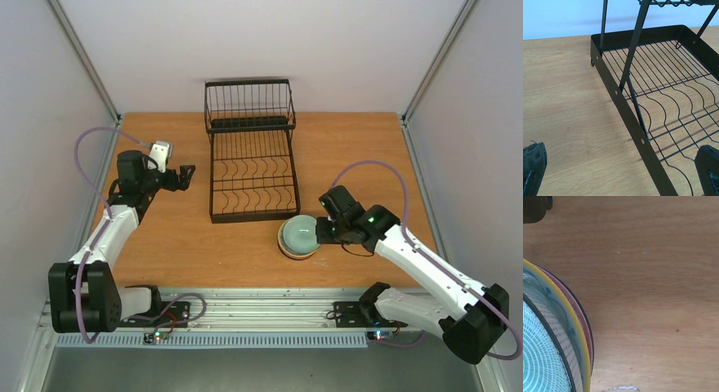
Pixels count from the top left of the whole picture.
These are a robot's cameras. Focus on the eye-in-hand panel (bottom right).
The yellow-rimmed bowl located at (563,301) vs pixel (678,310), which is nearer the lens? The yellow-rimmed bowl located at (563,301), I think.
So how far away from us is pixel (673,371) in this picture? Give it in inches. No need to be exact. Estimated at 9 in.
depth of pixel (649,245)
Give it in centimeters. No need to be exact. It's roughly 22 cm from the lens.
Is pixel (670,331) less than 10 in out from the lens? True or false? true
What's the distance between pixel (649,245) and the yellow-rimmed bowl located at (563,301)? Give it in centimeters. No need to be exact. About 12 cm.
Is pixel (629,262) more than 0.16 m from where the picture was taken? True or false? true
